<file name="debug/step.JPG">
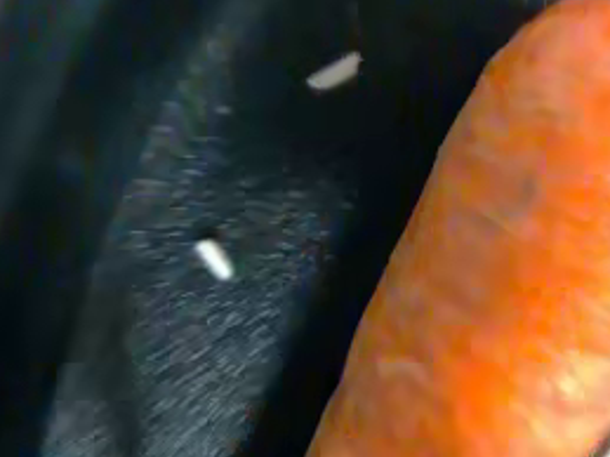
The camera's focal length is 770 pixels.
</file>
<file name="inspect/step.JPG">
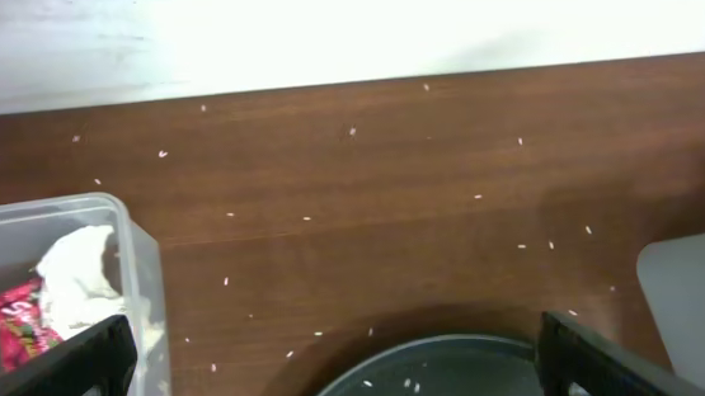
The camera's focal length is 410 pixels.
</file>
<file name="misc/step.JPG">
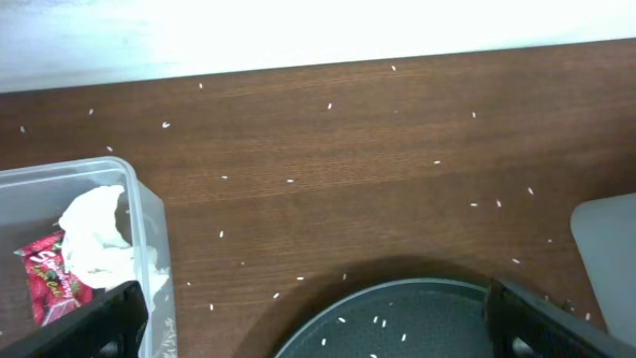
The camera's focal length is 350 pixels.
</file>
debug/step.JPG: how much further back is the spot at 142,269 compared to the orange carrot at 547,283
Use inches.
about 1.1 inches
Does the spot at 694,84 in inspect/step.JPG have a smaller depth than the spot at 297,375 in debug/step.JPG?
no
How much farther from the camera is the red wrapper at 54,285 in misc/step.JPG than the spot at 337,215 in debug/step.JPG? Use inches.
8.7 inches
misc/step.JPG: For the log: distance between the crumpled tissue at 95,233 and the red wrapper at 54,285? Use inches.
about 2.9 inches
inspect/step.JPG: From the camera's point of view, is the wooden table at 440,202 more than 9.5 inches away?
yes
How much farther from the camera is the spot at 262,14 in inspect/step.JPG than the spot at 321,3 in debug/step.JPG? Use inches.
8.8 inches
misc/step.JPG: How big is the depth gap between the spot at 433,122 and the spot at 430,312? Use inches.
about 2.4 inches
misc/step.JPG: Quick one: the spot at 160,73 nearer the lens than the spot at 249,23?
no
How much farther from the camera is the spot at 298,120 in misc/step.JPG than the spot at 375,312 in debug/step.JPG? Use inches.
12.0 inches
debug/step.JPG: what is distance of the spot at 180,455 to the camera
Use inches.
about 4.2 inches
